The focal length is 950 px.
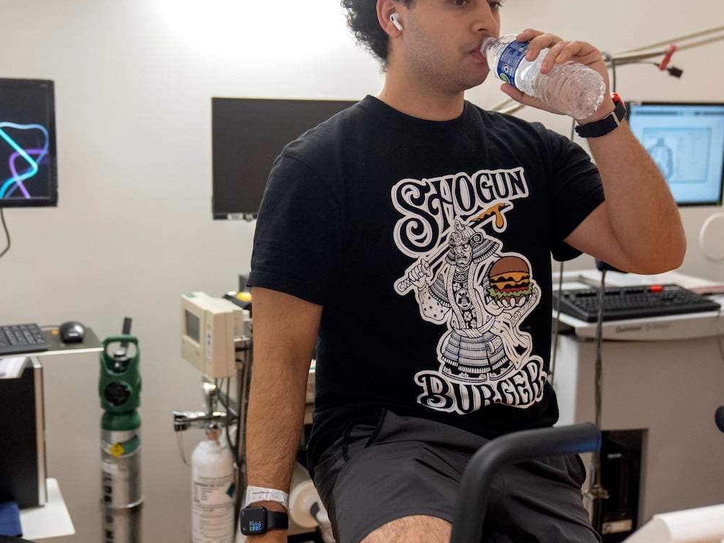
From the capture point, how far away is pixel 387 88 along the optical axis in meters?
1.64

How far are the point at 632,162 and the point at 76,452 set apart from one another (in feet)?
6.56

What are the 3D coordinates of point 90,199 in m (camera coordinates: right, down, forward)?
(-0.79, -0.21, 2.75)

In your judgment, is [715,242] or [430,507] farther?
[715,242]

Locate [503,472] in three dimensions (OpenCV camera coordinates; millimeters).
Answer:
(208, 296, 1415)

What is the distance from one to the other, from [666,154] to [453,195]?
1943mm

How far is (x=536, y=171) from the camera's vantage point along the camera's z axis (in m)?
1.64

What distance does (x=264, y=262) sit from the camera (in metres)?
1.44

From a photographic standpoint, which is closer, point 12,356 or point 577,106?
point 577,106

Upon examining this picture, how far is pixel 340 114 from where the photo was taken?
161 cm

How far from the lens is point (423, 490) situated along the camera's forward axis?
133 centimetres

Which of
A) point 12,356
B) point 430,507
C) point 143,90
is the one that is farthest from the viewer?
point 143,90

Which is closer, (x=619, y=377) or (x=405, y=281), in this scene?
(x=405, y=281)

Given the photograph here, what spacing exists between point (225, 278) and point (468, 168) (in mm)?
1520

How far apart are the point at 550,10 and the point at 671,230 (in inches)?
74.4

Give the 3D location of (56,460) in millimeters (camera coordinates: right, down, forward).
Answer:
(-914, 565, 2829)

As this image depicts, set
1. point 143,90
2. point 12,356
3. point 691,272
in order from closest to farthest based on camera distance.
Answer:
point 12,356, point 143,90, point 691,272

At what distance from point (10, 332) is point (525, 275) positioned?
136 centimetres

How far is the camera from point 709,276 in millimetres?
3724

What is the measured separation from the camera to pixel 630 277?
3210 millimetres

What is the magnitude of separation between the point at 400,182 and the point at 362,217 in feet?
0.29

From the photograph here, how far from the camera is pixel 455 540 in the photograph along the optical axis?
100 cm

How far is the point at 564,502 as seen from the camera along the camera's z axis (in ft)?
4.73
